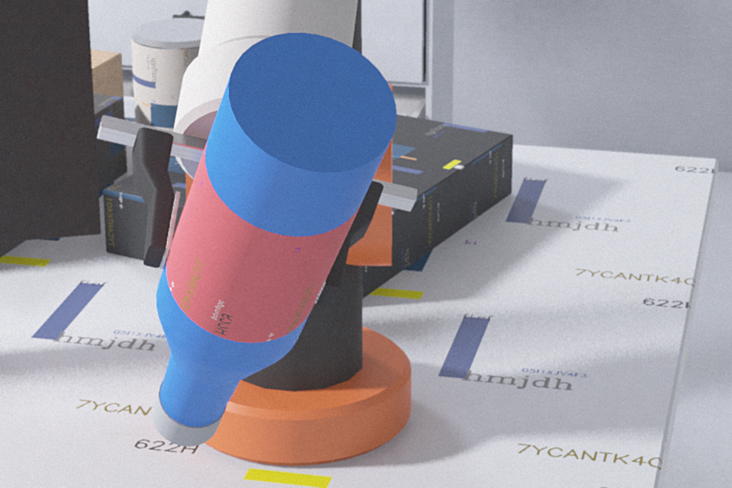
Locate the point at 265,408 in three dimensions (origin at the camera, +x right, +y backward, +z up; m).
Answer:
(-0.056, -1.149, -0.093)

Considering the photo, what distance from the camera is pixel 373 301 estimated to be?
4.510 ft

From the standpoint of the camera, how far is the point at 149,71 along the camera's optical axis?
61.82 inches

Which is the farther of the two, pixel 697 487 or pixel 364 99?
pixel 697 487

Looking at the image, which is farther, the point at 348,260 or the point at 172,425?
the point at 348,260

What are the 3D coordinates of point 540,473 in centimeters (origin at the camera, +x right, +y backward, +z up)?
(9.8, -115.0, -13.0)

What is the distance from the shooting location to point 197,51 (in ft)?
5.125

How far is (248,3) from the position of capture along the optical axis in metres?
0.840

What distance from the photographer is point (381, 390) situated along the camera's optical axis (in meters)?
1.171

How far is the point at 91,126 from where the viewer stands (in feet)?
4.123

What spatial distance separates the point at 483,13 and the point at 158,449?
323.9 cm

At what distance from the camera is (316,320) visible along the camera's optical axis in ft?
3.790

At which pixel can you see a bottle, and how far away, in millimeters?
(265, 219), 714 millimeters

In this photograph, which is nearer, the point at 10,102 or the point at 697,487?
the point at 10,102

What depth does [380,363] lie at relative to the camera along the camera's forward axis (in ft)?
3.949

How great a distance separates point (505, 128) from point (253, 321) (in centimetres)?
368.3

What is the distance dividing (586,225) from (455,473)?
39.6 centimetres

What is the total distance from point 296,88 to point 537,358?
2.010 ft
